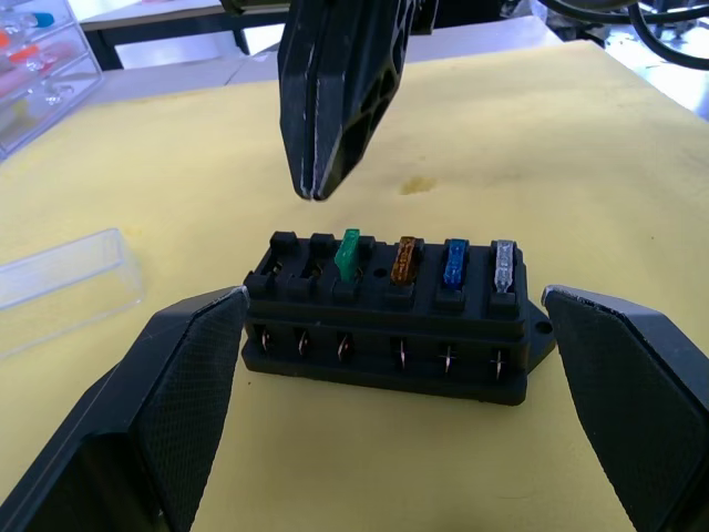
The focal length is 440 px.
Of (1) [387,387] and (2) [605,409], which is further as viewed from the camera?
(1) [387,387]

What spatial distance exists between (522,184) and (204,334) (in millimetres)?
199

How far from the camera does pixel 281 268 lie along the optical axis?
0.504 feet

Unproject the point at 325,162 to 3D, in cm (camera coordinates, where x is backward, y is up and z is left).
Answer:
(-10.9, 2.6, 0.6)

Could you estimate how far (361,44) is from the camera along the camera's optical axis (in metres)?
0.110

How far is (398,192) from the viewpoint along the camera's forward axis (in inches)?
9.35

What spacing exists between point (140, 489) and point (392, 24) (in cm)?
11.5

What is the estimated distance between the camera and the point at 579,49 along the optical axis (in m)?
0.396

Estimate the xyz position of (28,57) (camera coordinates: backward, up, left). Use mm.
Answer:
(-471, 227, 354)

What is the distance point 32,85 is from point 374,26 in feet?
1.715

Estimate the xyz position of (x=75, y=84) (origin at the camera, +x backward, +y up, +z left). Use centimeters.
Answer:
(-54.4, 22.7, 34.8)

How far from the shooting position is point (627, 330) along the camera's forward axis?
7.3 cm

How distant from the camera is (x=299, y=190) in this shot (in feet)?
0.373

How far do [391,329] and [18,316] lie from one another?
0.176 metres

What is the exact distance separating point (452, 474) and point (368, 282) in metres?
0.062

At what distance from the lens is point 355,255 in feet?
0.487

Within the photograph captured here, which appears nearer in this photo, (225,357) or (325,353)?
(225,357)

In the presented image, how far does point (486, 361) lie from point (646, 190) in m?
0.147

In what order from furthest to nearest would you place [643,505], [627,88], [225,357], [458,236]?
[627,88] → [458,236] → [225,357] → [643,505]

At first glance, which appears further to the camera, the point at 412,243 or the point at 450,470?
the point at 412,243

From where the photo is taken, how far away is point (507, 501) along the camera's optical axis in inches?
4.24

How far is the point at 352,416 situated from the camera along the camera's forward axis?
0.139m

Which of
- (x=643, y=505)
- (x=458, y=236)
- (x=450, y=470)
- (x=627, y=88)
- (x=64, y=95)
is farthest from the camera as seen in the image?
(x=64, y=95)
